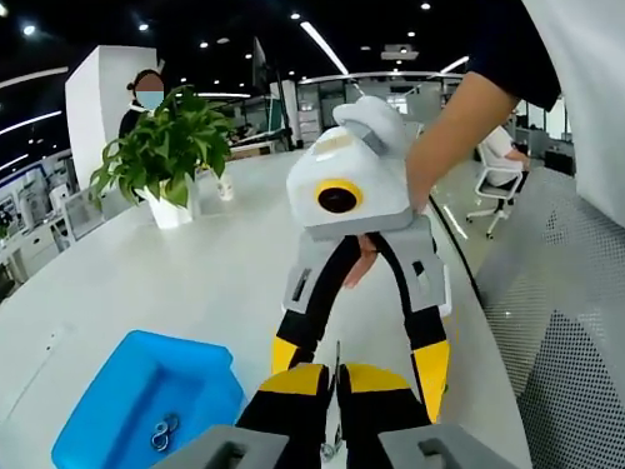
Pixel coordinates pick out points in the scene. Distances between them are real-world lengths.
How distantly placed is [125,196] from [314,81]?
5574 mm

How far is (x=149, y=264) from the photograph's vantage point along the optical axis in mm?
445

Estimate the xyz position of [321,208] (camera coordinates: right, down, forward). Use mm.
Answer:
(6, -16, 159)

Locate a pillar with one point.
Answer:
(93, 94)

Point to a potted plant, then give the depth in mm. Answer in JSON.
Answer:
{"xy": [160, 150], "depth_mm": 447}

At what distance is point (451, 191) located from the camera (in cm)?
287.2

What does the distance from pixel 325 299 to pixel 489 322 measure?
0.192m

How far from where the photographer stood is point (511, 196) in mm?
1550

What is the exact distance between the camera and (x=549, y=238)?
6.95 inches

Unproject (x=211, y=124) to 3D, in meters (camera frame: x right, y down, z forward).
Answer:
(-0.239, -0.258, 0.553)

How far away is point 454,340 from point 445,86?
255.33 inches

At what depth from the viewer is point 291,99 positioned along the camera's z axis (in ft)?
17.039

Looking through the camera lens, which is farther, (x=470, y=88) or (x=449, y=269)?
(x=449, y=269)

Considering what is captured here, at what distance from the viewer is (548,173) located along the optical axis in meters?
0.182

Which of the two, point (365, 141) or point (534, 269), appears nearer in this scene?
point (365, 141)

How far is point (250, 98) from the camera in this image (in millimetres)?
5279

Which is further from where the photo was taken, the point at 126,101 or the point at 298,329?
the point at 126,101

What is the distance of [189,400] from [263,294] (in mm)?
163

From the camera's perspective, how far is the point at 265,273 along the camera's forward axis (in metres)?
0.365
